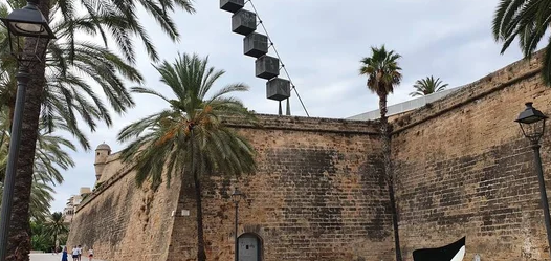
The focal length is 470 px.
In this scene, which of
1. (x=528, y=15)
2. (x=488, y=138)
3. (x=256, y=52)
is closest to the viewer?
(x=528, y=15)

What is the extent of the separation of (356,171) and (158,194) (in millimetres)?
8459

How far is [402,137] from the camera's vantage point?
19.4 meters

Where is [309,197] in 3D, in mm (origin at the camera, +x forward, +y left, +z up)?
(18788, -1372, -2703)

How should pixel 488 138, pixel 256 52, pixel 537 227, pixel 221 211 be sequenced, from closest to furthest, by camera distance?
pixel 537 227, pixel 488 138, pixel 221 211, pixel 256 52

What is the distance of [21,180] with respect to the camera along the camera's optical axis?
25.8 ft

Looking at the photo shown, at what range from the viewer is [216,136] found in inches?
589

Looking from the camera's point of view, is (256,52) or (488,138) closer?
(488,138)

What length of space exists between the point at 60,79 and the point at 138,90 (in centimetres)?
266

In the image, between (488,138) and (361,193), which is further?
(361,193)

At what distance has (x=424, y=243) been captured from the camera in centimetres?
1704

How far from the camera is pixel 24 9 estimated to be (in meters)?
4.65

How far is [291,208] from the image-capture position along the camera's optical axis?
18453 mm

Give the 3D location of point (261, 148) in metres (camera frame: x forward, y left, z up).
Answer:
(19.10, 0.58, -0.73)

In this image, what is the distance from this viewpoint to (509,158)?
13.9 m

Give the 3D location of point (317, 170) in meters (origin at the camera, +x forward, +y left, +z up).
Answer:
(19.34, -1.76, -1.65)

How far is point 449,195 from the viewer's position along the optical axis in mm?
16155

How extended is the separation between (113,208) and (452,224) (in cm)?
1910

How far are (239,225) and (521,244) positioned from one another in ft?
31.1

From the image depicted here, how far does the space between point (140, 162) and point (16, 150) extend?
37.3ft

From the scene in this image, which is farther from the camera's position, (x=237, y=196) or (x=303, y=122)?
(x=303, y=122)

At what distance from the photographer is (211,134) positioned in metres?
15.1

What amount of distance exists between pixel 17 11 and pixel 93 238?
29253 mm
